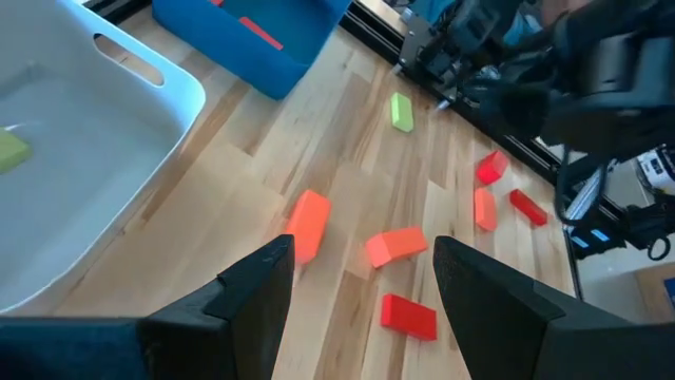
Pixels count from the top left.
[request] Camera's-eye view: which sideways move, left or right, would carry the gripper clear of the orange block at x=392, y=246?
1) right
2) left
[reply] 2
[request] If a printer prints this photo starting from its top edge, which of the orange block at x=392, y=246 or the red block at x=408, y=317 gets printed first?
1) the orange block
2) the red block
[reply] 1
